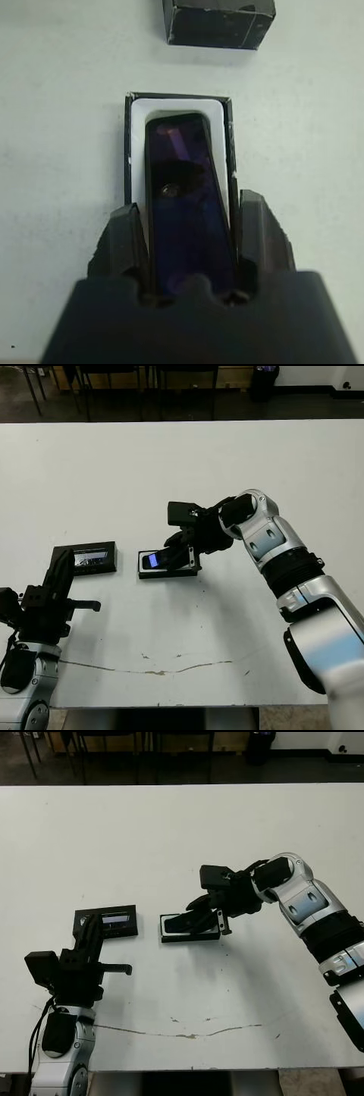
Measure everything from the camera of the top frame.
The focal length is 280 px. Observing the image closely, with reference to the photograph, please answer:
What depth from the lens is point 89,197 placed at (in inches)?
5.50

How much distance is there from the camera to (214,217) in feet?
0.38

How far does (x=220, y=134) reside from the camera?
13.0 cm

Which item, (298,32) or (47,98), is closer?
(47,98)

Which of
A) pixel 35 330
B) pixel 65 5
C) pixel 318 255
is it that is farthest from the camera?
pixel 65 5

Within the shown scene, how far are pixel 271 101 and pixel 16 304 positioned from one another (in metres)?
0.17

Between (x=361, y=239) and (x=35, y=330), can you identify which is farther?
(x=361, y=239)

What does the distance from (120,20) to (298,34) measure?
10.4cm

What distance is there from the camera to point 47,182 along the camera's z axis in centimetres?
14.0

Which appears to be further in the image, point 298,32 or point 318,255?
point 298,32

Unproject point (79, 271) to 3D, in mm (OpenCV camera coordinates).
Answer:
(-48, 42, 131)

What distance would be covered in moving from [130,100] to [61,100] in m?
0.04

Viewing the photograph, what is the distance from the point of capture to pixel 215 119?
0.432ft

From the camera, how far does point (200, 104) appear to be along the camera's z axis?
13.3 centimetres

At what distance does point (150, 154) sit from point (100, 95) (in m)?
0.05

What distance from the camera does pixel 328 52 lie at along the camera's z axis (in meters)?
0.18

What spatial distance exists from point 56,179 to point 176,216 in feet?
0.21

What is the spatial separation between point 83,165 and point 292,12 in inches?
6.13

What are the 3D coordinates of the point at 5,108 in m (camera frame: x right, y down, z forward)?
(-0.085, -0.035, 0.147)

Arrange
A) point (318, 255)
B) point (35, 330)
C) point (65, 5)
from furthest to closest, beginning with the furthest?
point (65, 5) → point (318, 255) → point (35, 330)

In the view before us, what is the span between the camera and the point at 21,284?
0.13 metres

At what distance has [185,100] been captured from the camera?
0.13 meters

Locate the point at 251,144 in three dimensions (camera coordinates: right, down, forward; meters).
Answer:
(0.038, -0.021, 0.155)
